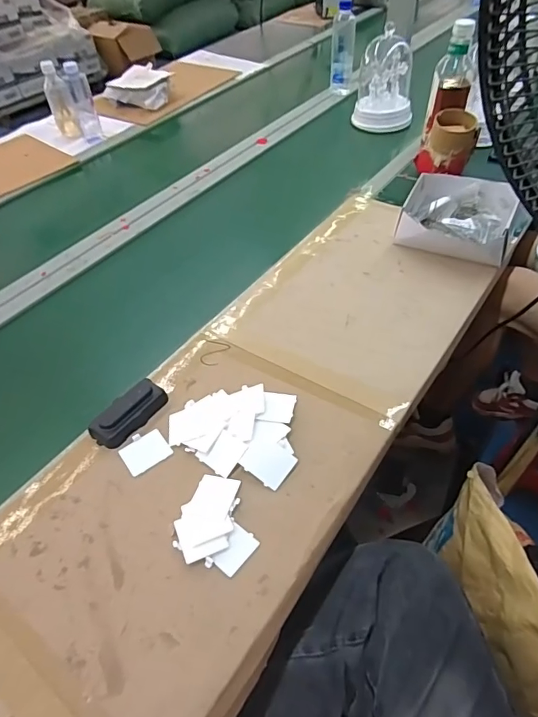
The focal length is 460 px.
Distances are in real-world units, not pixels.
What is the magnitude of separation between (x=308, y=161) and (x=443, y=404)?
71.6 cm

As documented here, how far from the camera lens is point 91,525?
51.5 centimetres

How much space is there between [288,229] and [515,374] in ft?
2.50

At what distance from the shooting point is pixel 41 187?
1.20m

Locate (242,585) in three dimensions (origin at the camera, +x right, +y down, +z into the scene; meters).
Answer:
(-0.027, 0.234, 0.456)

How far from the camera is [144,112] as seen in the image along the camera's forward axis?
56.03 inches

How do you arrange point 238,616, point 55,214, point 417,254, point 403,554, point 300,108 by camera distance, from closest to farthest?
point 238,616 → point 403,554 → point 417,254 → point 55,214 → point 300,108

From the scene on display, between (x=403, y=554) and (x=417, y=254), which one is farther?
(x=417, y=254)

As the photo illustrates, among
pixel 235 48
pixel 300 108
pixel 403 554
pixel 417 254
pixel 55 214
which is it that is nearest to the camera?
pixel 403 554

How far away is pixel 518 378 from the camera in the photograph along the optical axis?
1.25 meters

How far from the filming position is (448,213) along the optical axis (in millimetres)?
860

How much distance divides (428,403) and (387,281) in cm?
48.7

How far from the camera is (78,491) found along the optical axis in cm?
54.8

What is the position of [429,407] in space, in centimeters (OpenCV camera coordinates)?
(41.3, 12.6, 116.5)

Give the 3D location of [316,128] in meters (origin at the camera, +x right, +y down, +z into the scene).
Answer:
(0.132, -0.624, 1.282)

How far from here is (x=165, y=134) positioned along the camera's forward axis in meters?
1.46

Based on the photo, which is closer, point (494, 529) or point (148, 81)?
point (494, 529)

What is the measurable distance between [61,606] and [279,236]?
30.06 inches

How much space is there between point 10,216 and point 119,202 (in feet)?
1.03

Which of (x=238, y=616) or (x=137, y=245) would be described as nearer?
(x=238, y=616)

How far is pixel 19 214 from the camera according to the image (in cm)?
117.1

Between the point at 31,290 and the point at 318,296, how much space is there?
53.3 centimetres

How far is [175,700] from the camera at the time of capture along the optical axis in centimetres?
39.0
